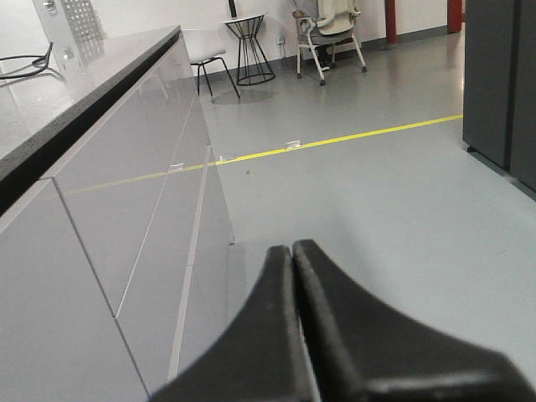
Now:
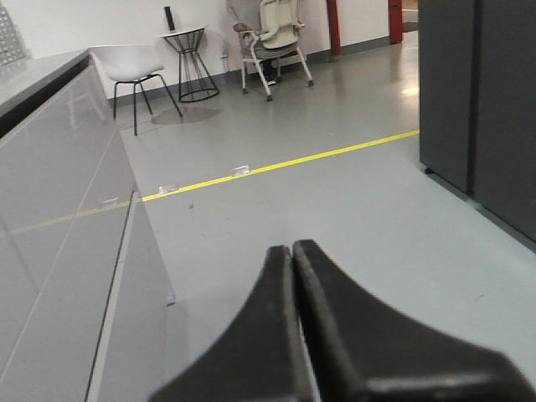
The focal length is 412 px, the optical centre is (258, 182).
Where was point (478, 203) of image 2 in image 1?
[514, 177]
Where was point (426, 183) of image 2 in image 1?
[467, 160]
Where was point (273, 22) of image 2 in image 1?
[330, 9]
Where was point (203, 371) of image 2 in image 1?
on the gripper
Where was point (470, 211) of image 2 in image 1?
[506, 184]
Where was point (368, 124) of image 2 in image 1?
[418, 107]
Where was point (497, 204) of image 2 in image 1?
[530, 177]
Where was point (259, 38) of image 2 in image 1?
[315, 25]
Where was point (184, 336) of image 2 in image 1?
[243, 268]
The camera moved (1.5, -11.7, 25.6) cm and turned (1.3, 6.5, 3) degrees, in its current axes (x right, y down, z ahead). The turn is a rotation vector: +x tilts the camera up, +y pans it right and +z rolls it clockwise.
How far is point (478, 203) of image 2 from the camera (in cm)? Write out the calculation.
Match in image 1: (514, 177)
Lens distortion: small
Corrected for the turn = (514, 177) rotated by (-1.3, -6.5, -3) degrees = (453, 175)
Disparity in y = 175 − 203 = -28 px
Pixels from centre = 175 − 182 = -7 px
Depth = (focal length × move down − pixels from centre × move ahead) ÷ disparity = (412 × (-11.7) − (-7) × 25.6) ÷ (-28) = (-4820.4 − (-179.2)) ÷ (-28) = -4641.2 ÷ (-28) = 165.8 cm
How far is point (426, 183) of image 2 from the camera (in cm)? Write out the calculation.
Match in image 1: (467, 160)
Lens distortion: small
Corrected for the turn = (467, 160) rotated by (-1.3, -6.5, -3) degrees = (410, 161)
Disparity in y = 161 − 183 = -22 px
Pixels from centre = 161 − 182 = -21 px
Depth = (focal length × move down − pixels from centre × move ahead) ÷ disparity = (412 × (-11.7) − (-21) × 25.6) ÷ (-22) = (-4820.4 − (-537.6)) ÷ (-22) = -4282.8 ÷ (-22) = 194.7 cm
